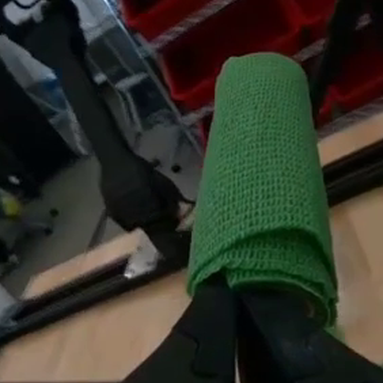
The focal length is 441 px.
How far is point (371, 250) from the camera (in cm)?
46.2
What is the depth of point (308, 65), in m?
1.72
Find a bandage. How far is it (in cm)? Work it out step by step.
Pixel: (264, 174)
Endpoints: (200, 186), (325, 195)
Apparent size = sqrt((325 - 200)^2 + (195 - 186)^2) = 125 px
True size ≈ 3.4 cm
Depth = focal length * true size / apparent size = 441 * 3.4 / 125 = 12.0 cm
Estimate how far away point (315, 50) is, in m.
1.69
